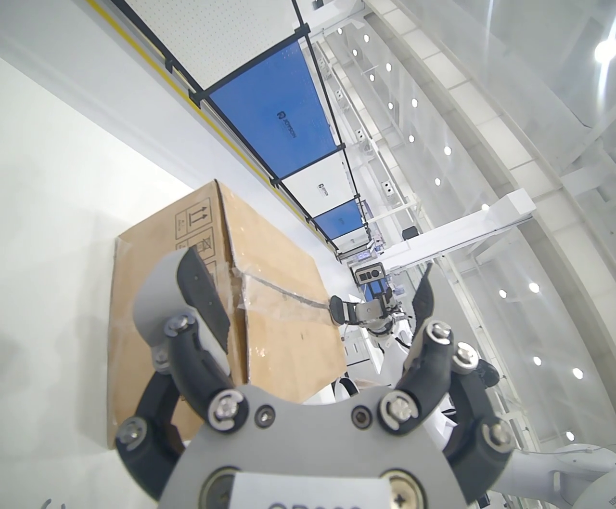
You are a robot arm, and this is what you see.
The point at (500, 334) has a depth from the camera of 5.52 meters.
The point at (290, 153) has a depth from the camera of 2.85 meters.
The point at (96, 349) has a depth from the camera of 0.22 meters.
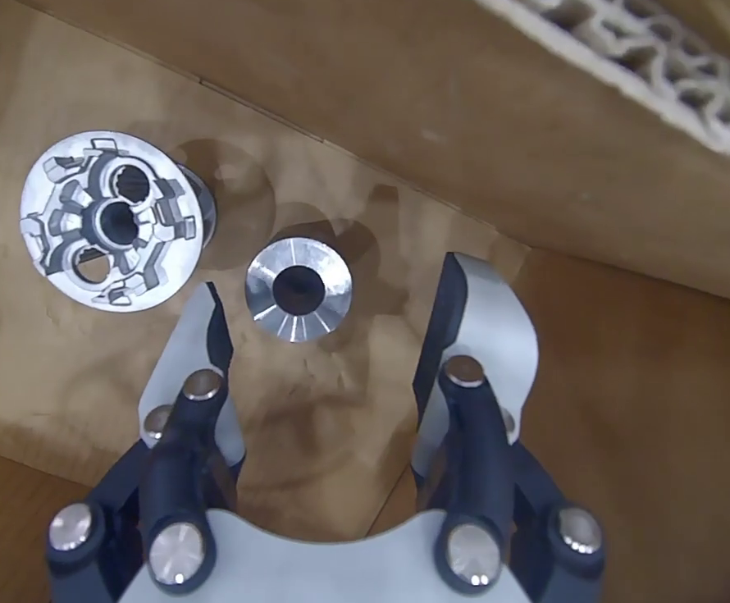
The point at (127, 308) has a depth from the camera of 0.13 meters.
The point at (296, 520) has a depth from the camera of 0.23 meters.
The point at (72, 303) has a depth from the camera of 0.18 meters.
